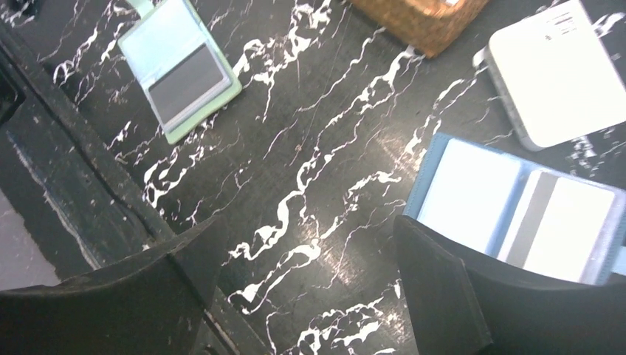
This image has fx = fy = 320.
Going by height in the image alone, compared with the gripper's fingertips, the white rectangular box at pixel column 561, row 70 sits higher.
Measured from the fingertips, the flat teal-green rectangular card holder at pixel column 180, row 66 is 286 mm away.
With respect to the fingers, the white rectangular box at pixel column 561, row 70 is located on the right.
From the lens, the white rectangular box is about 249 mm away.
